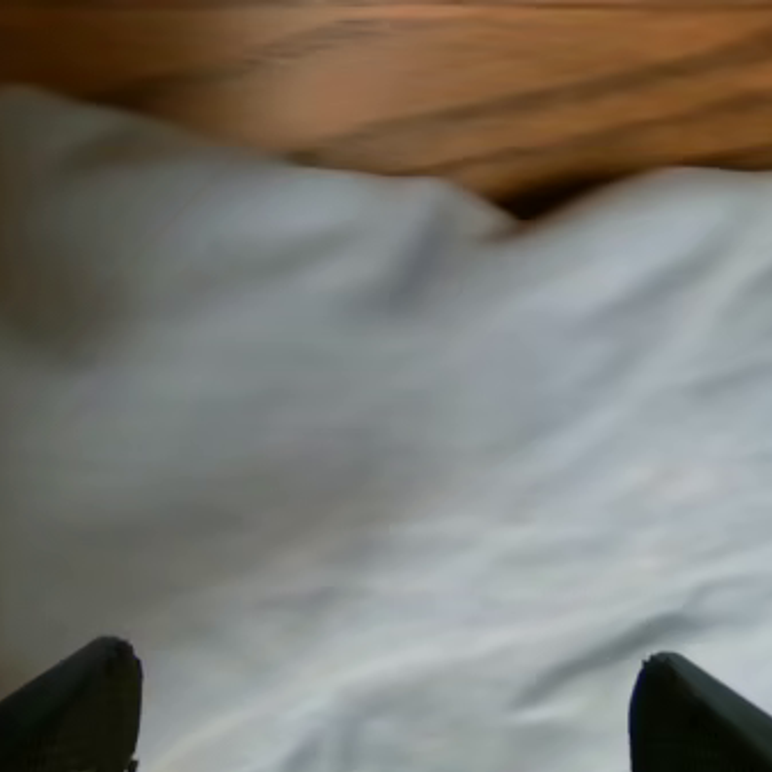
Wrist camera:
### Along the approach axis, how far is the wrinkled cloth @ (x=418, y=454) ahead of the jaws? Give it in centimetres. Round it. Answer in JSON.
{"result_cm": 6}

